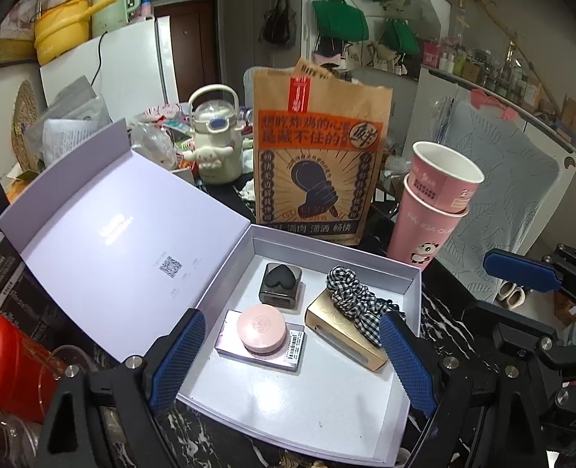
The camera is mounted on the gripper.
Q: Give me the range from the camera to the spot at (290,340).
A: The depth is 23.6 centimeters.
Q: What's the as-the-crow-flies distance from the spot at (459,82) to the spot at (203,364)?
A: About 172.0 centimeters, straight-line.
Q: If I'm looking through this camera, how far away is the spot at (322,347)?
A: Roughly 24.5 centimeters.
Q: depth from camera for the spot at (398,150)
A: The depth is 170.0 centimeters.
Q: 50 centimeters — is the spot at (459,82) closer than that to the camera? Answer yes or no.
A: no
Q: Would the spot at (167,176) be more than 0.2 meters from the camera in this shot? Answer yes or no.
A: yes
